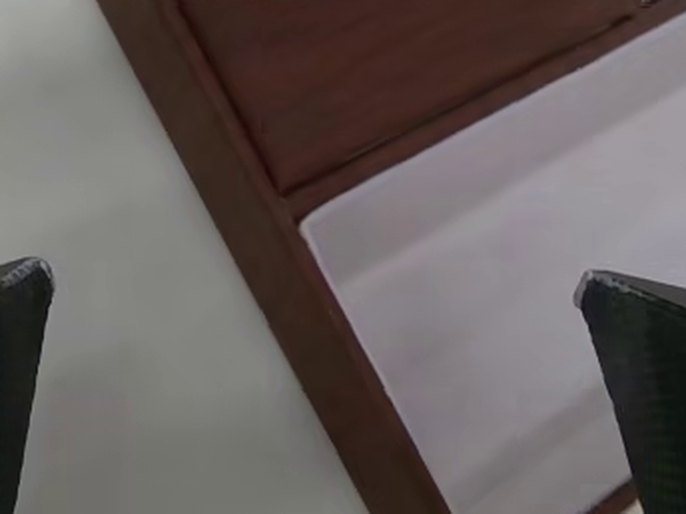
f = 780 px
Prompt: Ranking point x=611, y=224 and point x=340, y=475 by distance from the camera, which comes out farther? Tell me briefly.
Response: Point x=611, y=224, by depth.

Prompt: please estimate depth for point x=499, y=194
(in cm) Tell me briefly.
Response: The depth is 17.1 cm.

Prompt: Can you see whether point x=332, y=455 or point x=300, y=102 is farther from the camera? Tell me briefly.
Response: Point x=332, y=455 is more distant.

